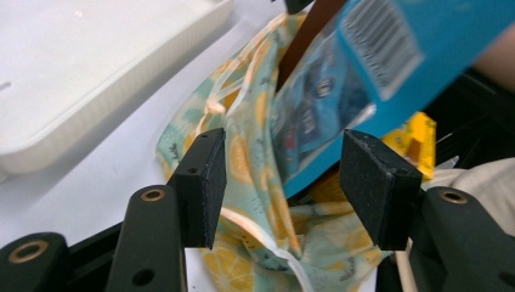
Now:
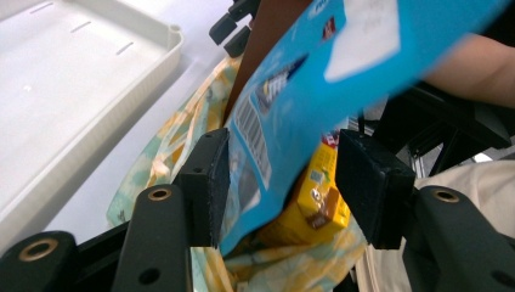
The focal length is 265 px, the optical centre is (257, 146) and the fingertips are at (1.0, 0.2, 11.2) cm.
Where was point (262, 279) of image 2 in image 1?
[321, 232]
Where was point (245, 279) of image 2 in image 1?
[301, 232]
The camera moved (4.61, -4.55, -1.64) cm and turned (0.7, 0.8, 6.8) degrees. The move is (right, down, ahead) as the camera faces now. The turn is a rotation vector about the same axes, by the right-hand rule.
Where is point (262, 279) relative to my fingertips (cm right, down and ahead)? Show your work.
Match in image 1: (321, 232)
Lens distortion: small
Without the rotation = (321, 232) rotated by (-0.7, -0.8, -6.8) degrees = (327, 227)
Parallax in x = 327 - 262 = 65 px
Pixels from centre = 327 - 257 = 70 px
Depth = (focal length * move right - pixels from centre * move ahead) / parallax = (265 * 4.61 - 70 * (-1.64)) / 65 = (1221.65 - (-114.8)) / 65 = 1336.45 / 65 = 20.6 cm
Right of the camera = (x - centre x) * depth / focal length = (262 - 257) * 20.6 / 265 = 0.4 cm
Down from the camera = (y - centre y) * depth / focal length = (279 - 146) * 20.6 / 265 = 10.3 cm
From the fingertips = (right, down, depth) - fingertips = (0.4, 10.3, 20.6) - (1.0, 0.2, 11.2) = (-0.6, 10.1, 9.4) cm
Is that point where the fingertips would close? no
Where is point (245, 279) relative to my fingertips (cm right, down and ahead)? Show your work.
Match in image 1: (301, 232)
Lens distortion: small
Without the rotation = (301, 232) rotated by (-0.7, -0.8, -6.8) degrees = (307, 230)
Parallax in x = 307 - 245 = 62 px
Pixels from centre = 307 - 257 = 50 px
Depth = (focal length * move right - pixels from centre * move ahead) / parallax = (265 * 4.61 - 50 * (-1.64)) / 62 = (1221.65 - (-82)) / 62 = 1303.65 / 62 = 21.0 cm
Right of the camera = (x - centre x) * depth / focal length = (245 - 257) * 21.0 / 265 = -1.0 cm
Down from the camera = (y - centre y) * depth / focal length = (279 - 146) * 21.0 / 265 = 10.5 cm
From the fingertips = (right, down, depth) - fingertips = (-1.0, 10.5, 21.0) - (1.0, 0.2, 11.2) = (-2.0, 10.3, 9.8) cm
Is that point where the fingertips would close? no
